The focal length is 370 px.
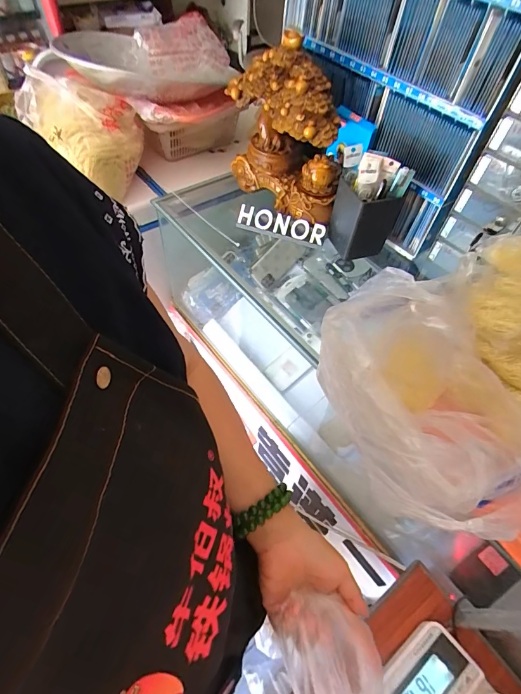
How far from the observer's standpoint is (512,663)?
0.422 m

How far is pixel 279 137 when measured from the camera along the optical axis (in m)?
0.731

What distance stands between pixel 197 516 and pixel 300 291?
0.802 metres

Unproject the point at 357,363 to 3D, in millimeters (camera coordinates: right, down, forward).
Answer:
(101, 17, 392)

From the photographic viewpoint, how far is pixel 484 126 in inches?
21.12

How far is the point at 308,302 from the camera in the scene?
98.8 centimetres

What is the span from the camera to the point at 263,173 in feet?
2.533

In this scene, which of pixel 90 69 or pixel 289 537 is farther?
pixel 90 69

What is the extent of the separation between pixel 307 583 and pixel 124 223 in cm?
38.2

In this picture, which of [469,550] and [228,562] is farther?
[469,550]

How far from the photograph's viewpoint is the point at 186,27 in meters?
0.721

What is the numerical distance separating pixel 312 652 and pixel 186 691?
0.145 metres

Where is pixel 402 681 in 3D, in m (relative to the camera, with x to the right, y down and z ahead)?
(0.149, 0.351, 0.392)

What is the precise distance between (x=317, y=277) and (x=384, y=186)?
0.388 m

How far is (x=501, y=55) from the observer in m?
0.471

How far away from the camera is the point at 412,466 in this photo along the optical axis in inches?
13.75

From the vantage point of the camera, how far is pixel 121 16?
1.959m

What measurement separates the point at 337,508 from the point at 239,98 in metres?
0.832

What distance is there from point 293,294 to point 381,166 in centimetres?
42.4

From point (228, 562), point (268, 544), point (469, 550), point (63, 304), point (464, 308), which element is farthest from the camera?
point (469, 550)

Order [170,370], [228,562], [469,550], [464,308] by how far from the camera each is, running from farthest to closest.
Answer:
[469,550] → [464,308] → [228,562] → [170,370]

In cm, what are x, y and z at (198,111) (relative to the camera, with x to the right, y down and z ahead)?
(-13.6, -52.1, 82.5)

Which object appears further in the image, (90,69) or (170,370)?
(90,69)
